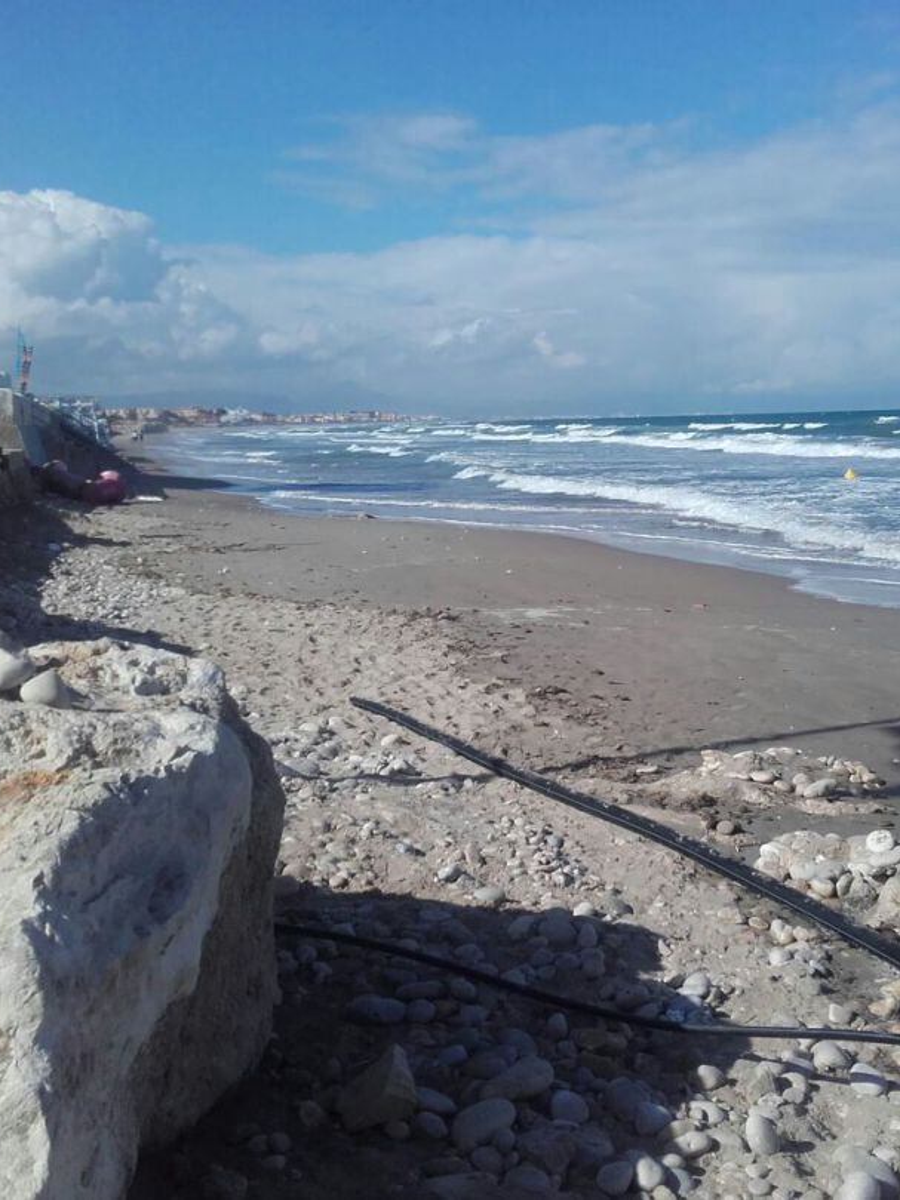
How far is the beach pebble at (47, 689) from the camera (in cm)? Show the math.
Opposite edges: (18, 695), (70, 696)
Real size ≈ 13.1 cm
Size in the image = sqrt((70 - 18)^2 + (696 - 695)^2) = 52 px
Focal length ≈ 1230 px
Distance from the camera = focal length * real size / size in the image = 1230 * 13.1 / 52 = 309.9 cm
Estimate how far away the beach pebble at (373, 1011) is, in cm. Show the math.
Opposite edges: (347, 1005), (406, 1015)
Real size ≈ 19.8 cm
Size in the image = sqrt((406 - 347)^2 + (1015 - 1005)^2) = 60 px
Distance from the camera = focal length * real size / size in the image = 1230 * 19.8 / 60 = 405.9 cm
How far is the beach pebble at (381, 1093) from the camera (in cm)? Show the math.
Opposite edges: (335, 1107), (415, 1081)
Real size ≈ 23.2 cm
Size in the image = sqrt((415 - 335)^2 + (1107 - 1081)^2) = 84 px
Distance from the camera = focal length * real size / size in the image = 1230 * 23.2 / 84 = 339.7 cm
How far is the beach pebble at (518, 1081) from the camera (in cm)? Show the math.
Opposite edges: (484, 1097), (550, 1064)
Real size ≈ 22.3 cm
Size in the image = sqrt((550 - 484)^2 + (1097 - 1064)^2) = 74 px
Distance from the camera = focal length * real size / size in the image = 1230 * 22.3 / 74 = 370.7 cm
